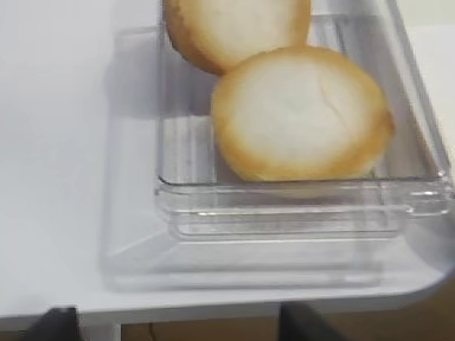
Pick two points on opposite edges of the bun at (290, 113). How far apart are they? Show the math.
Physical span ≈ 9.3 cm
Endpoints: (212, 117), (388, 110)
Span in pixels = sqrt((388 - 212)^2 + (117 - 110)^2) = 176 px
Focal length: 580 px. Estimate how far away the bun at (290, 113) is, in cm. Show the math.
Depth = focal length * physical span / span in pixels = 580 * 9.3 / 176 = 30.6 cm
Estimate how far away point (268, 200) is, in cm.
26.6
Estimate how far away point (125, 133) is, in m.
0.356
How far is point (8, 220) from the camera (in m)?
0.326
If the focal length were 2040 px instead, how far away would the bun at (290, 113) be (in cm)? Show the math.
Depth = focal length * physical span / span in pixels = 2040 * 9.3 / 176 = 107.8 cm
